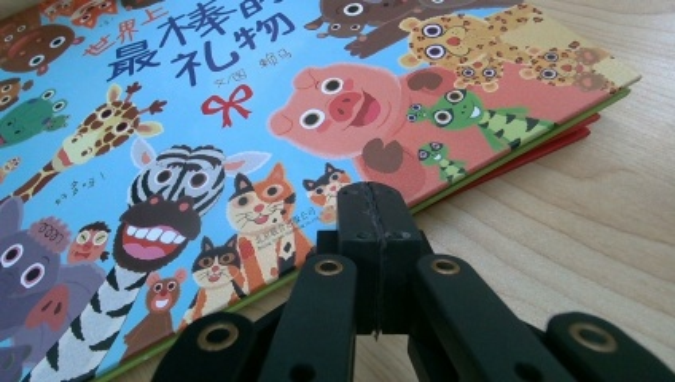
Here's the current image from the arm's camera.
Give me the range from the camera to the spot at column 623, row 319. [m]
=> In camera coordinates, the spot at column 623, row 319 has a depth of 0.102 m.
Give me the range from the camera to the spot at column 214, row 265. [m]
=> In camera coordinates, the spot at column 214, row 265 has a depth of 0.111 m.
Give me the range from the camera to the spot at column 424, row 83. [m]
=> In camera coordinates, the spot at column 424, row 83 has a depth of 0.133 m.
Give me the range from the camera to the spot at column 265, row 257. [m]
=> In camera coordinates, the spot at column 265, row 257 has a depth of 0.109 m.
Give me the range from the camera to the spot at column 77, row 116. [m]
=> In camera coordinates, the spot at column 77, row 116 has a depth of 0.162 m.
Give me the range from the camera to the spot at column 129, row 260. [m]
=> In camera coordinates, the spot at column 129, row 260 has a depth of 0.118 m.
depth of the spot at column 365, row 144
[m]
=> In this image, the depth of the spot at column 365, row 144 is roughly 0.124 m.
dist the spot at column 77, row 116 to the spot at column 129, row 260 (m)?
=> As the crow flies, the spot at column 77, row 116 to the spot at column 129, row 260 is 0.090 m.
